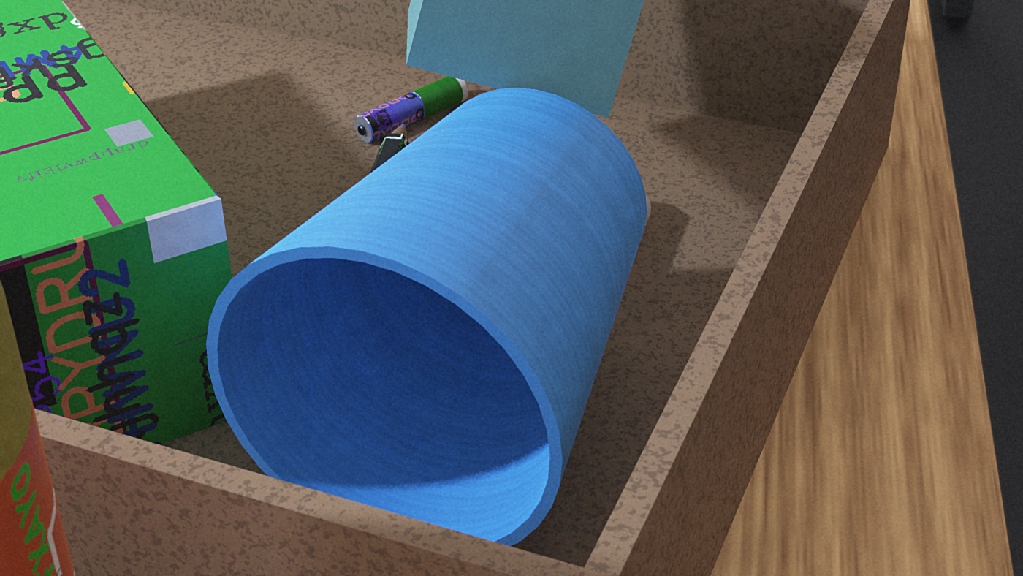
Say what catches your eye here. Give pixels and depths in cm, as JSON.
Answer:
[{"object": "battery", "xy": [411, 108], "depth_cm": 55.9}]

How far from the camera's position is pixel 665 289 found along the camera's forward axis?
1.597ft

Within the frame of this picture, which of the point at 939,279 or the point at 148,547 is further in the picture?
the point at 939,279

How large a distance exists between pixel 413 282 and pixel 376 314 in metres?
0.018

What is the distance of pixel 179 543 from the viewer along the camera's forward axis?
330 millimetres

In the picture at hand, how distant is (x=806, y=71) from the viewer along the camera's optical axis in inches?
21.45

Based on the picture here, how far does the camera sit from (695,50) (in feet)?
1.827

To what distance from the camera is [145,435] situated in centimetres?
42.7

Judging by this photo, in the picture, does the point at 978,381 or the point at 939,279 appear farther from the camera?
the point at 939,279

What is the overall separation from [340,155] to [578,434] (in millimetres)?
164

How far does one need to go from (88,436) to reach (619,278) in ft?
0.468

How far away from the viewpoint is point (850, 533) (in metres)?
0.407

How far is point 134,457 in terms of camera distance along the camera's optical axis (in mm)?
322

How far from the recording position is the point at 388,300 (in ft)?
1.438

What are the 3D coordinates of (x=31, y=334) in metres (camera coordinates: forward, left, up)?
(0.392, 0.118, -0.011)

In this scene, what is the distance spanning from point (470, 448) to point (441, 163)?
0.258 feet

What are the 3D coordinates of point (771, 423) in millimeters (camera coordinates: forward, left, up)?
(437, -71, -37)
